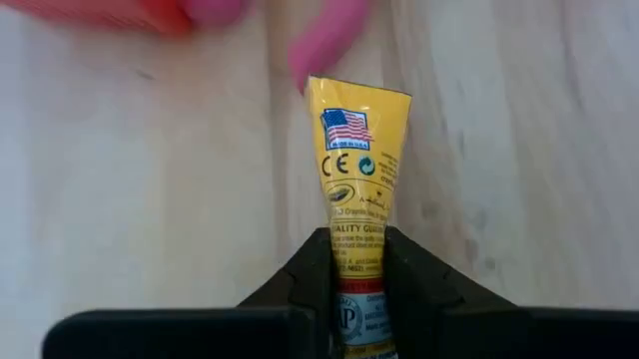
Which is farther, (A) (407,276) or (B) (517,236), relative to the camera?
(B) (517,236)

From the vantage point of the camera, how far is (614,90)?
0.415 ft

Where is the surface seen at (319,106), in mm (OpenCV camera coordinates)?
(-1, -23, 98)

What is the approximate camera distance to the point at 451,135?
130mm

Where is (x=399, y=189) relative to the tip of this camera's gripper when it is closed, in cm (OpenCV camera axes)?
(2.1, -1.7, 1.9)

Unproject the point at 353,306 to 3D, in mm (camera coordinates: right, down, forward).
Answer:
(8, 31, 82)

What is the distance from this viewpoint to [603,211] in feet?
0.393

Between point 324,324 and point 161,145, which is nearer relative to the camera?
point 324,324

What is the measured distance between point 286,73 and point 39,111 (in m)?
0.118

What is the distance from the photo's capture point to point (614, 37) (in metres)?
0.130

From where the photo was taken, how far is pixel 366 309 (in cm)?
8.2

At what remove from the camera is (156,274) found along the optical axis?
13.3cm

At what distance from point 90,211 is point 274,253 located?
0.084 m

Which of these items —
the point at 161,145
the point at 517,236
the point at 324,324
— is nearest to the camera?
the point at 324,324

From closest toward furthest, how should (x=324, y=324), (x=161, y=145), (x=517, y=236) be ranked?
(x=324, y=324)
(x=517, y=236)
(x=161, y=145)

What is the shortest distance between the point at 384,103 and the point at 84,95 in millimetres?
141

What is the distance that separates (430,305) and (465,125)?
0.299 ft

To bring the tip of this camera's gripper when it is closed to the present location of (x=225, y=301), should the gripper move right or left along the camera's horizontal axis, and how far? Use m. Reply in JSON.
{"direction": "left", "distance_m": 0.049}

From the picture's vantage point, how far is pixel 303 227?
0.130 metres

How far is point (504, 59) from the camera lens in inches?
5.22

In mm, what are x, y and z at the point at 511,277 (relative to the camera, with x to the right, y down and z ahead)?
(71, 35, 119)

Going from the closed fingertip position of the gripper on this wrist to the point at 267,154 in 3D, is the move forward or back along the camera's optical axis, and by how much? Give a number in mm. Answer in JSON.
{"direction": "forward", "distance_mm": 26}

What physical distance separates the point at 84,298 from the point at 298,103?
122 mm

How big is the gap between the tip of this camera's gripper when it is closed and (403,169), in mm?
39

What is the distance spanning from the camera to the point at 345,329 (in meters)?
0.081

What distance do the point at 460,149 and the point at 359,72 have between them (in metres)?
0.052

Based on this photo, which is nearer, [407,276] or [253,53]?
[407,276]
